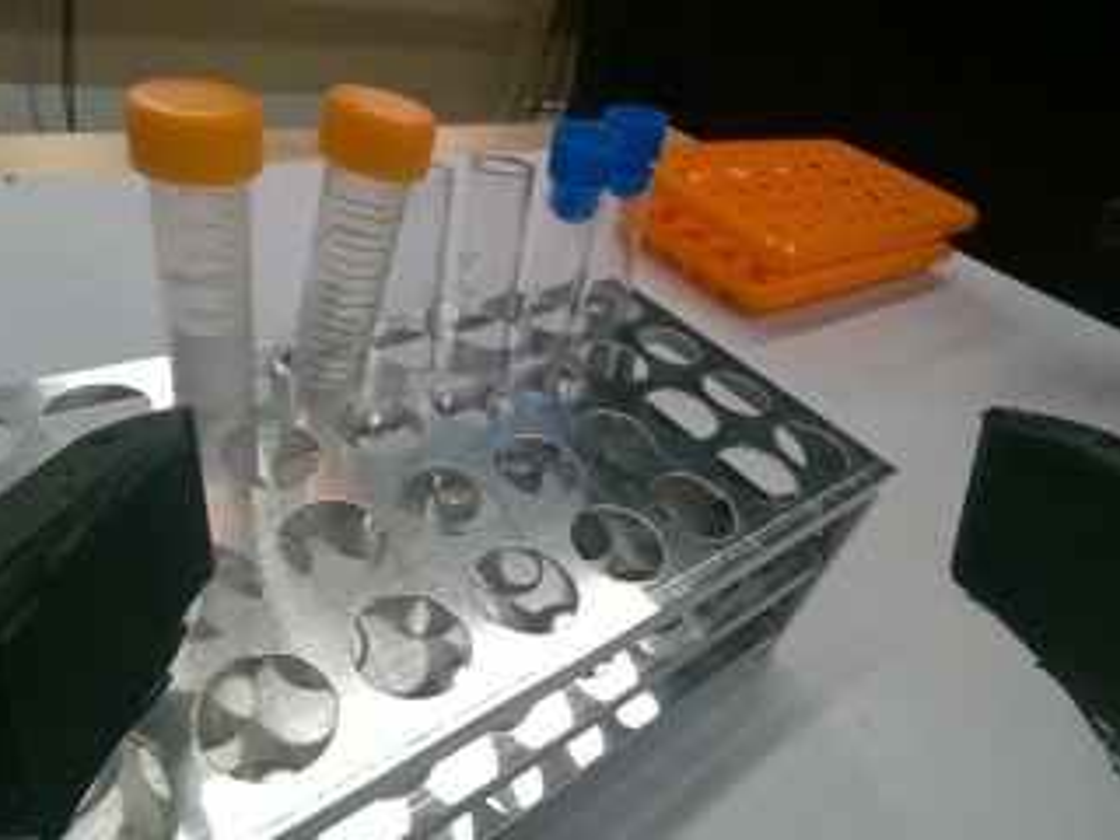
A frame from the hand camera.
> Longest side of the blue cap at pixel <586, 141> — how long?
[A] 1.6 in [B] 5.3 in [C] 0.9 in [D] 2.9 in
C
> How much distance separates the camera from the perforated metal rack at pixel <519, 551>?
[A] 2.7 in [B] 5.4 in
B
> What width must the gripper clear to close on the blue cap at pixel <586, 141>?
0.6 in
